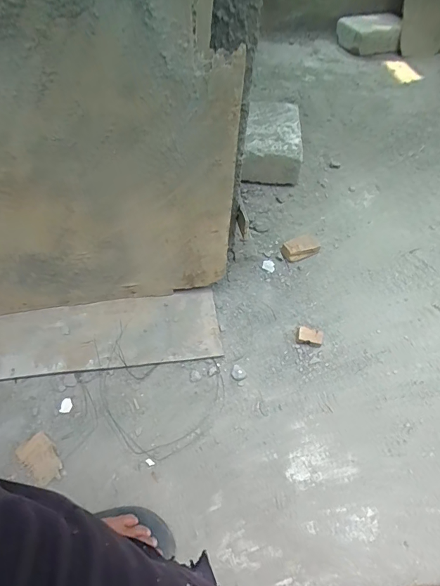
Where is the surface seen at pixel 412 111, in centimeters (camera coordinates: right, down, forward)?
(72.0, -68.1, 146.6)

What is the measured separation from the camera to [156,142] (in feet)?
1.933

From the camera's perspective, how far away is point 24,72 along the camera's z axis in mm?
493

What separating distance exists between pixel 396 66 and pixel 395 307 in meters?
1.337

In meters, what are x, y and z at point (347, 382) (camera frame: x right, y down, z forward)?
(0.255, 0.179, 0.783)

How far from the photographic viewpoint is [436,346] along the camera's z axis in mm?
846

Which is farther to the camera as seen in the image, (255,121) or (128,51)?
(255,121)

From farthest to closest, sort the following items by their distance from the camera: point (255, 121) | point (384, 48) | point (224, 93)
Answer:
point (384, 48)
point (255, 121)
point (224, 93)

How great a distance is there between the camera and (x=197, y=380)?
0.773 m

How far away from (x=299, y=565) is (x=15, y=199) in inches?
28.69

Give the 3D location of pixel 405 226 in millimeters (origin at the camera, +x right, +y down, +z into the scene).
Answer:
(510, -183, 1077)

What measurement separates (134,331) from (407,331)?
59.6cm

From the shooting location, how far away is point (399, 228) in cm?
107.1

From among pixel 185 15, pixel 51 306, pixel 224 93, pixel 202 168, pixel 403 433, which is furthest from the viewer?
pixel 51 306

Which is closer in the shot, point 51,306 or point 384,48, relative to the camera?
point 51,306

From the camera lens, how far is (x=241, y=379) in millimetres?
773

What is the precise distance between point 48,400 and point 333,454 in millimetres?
531

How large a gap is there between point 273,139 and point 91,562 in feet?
3.693

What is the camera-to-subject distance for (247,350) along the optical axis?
0.821 m

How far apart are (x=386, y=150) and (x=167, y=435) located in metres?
1.158

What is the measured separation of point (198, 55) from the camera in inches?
20.40

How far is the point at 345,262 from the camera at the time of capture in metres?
0.987

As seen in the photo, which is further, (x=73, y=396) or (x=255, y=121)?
(x=255, y=121)
